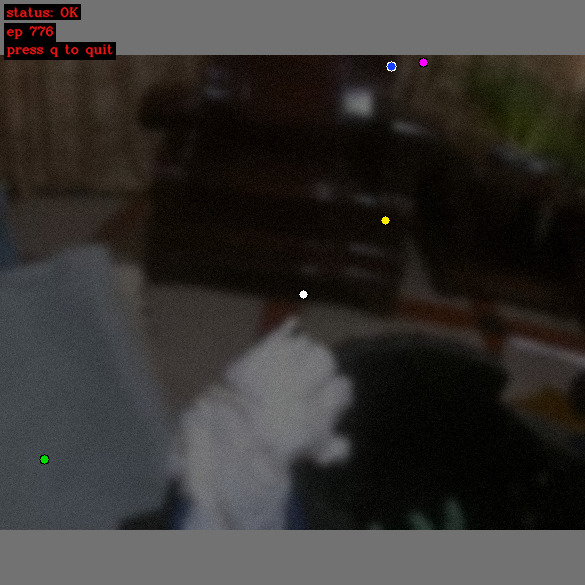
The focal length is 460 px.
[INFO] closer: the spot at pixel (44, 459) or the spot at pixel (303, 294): the spot at pixel (44, 459)
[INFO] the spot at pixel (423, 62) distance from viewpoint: 1.77 metres
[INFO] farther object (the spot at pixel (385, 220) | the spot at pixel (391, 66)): the spot at pixel (391, 66)
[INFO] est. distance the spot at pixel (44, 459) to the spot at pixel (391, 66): 1.79 metres
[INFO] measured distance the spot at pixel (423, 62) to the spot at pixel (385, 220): 0.95 metres
